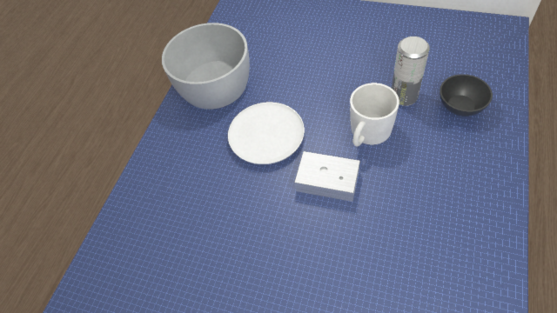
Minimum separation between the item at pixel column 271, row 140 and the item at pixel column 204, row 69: 3.8 cm
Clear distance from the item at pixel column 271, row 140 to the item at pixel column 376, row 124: 8.7 cm
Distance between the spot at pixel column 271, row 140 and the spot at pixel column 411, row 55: 29.2 cm
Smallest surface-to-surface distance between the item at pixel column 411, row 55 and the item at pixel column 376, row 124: 3.4 cm
